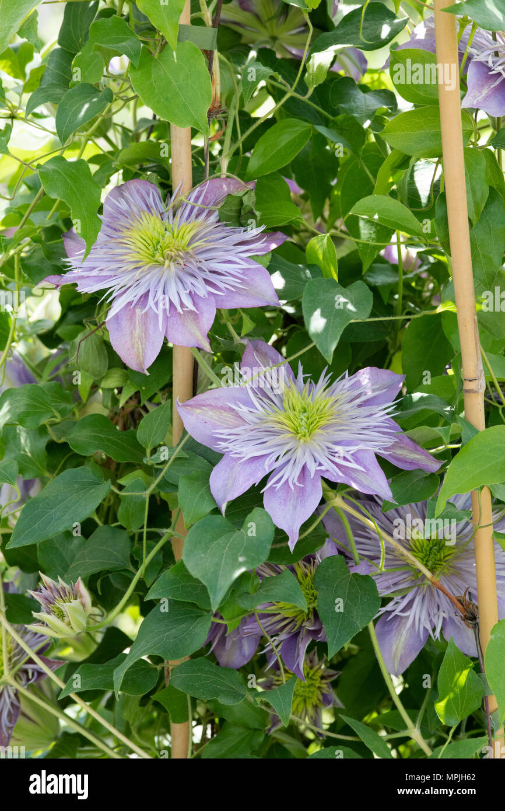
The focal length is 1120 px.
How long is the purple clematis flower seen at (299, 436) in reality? approximately 13.7 cm
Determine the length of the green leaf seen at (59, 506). approximately 6.1 cm
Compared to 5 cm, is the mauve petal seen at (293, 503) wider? no
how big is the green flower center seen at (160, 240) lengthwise approximately 3.9 cm
